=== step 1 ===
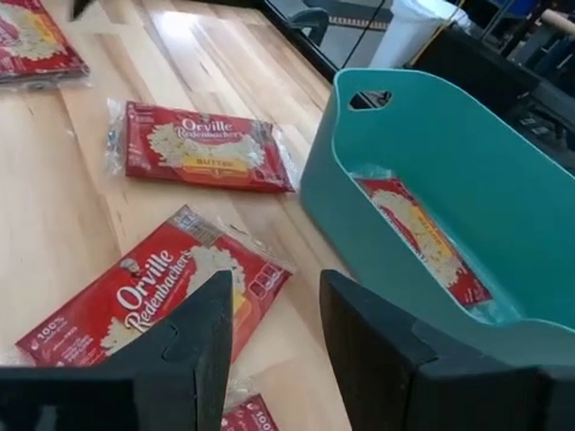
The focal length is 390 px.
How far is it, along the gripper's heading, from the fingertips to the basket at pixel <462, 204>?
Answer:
11.2 inches
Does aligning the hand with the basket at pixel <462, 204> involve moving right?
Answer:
Yes
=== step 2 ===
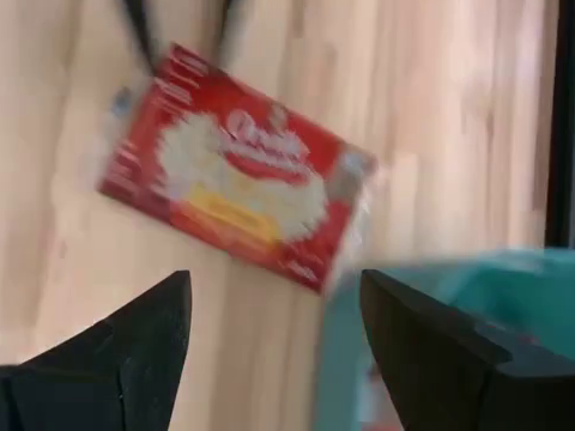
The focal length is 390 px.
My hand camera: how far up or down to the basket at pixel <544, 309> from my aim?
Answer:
Down 3.8 inches
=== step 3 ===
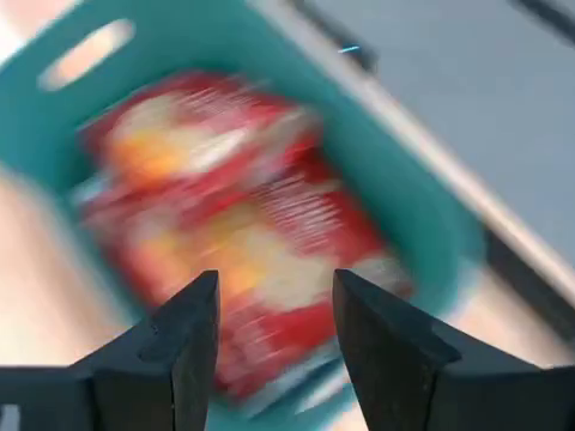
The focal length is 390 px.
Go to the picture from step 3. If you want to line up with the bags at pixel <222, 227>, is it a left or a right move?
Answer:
Left
